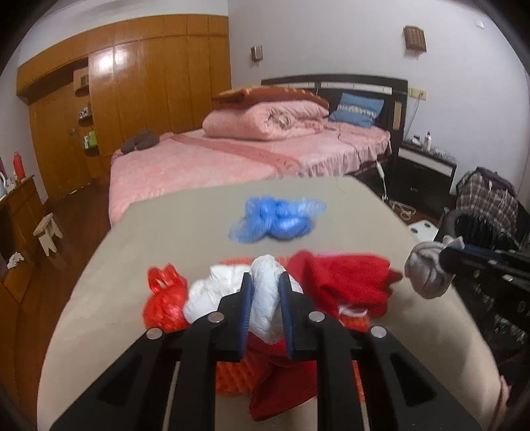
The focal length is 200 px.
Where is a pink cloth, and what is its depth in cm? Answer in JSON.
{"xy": [293, 118], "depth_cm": 110.8}
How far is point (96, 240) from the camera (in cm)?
117.9
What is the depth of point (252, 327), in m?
0.111
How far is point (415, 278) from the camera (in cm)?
12.9
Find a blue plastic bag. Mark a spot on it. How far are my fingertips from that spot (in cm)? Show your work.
Where the fingertips would meet: pixel (264, 279), depth ≈ 13.1 cm
Blue plastic bag: pixel (282, 219), depth ≈ 27.7 cm
Ahead = object depth - fingertip depth = 27.7 - 13.1 = 14.6 cm
Right of the fingertips ≈ 2.4 cm
Down from the fingertips ≈ -4.4 cm
Total distance = sqrt(ahead^2 + right^2 + down^2) = sqrt(14.6^2 + 2.4^2 + (-4.4)^2) = 15.4 cm
